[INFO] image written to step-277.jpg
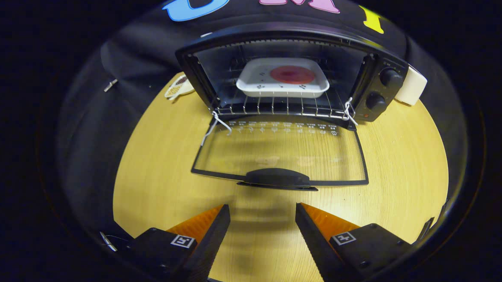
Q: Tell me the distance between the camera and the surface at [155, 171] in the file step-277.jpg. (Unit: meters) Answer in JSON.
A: {"answer_m": 0.267}
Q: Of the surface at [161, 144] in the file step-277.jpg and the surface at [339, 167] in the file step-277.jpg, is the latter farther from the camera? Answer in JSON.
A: {"answer": false}
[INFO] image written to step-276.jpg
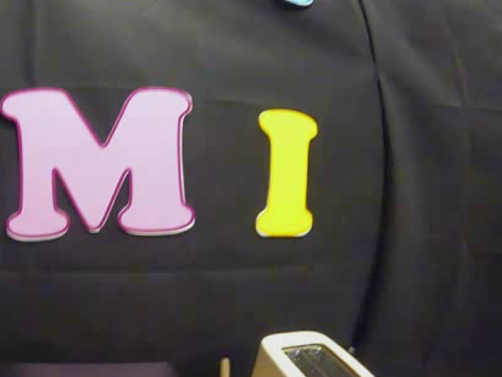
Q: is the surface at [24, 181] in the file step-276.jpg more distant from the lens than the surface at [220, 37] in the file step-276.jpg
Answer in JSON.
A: {"answer": false}
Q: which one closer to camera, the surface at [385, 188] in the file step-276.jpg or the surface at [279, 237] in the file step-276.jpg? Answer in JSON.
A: {"answer": "surface at [279, 237] in the file step-276.jpg"}
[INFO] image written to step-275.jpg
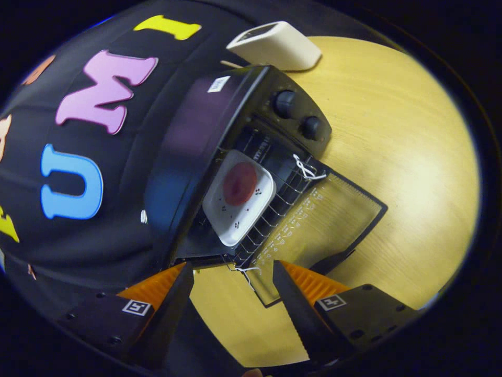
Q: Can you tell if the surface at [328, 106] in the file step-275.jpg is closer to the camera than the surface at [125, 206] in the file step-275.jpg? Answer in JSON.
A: {"answer": true}
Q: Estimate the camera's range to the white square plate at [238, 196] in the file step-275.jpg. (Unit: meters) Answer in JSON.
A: {"answer_m": 0.293}
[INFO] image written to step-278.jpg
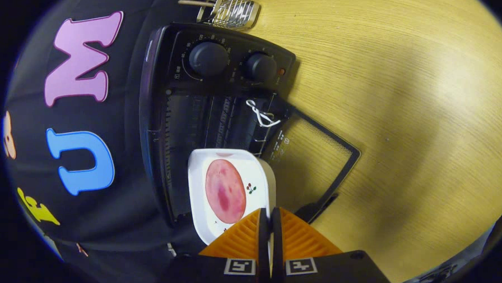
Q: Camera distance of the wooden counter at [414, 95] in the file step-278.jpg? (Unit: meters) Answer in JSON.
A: {"answer_m": 0.129}
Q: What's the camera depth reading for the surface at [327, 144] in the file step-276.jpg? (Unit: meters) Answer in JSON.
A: {"answer_m": 0.981}
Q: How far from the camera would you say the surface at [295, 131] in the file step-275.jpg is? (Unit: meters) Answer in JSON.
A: {"answer_m": 0.199}
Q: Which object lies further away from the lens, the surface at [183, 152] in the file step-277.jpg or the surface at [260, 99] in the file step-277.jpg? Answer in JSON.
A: {"answer": "surface at [183, 152] in the file step-277.jpg"}
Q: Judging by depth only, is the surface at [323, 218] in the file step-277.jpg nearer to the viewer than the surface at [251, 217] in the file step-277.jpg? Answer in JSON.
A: {"answer": true}
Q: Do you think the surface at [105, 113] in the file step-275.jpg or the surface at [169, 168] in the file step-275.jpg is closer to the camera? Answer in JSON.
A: {"answer": "surface at [169, 168] in the file step-275.jpg"}
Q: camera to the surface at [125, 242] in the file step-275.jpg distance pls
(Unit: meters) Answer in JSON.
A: {"answer_m": 0.599}
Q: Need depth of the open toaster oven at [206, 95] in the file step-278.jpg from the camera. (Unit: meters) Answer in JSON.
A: {"answer_m": 0.184}
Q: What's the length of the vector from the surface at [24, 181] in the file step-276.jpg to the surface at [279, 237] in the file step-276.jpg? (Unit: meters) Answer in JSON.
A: {"answer_m": 0.558}
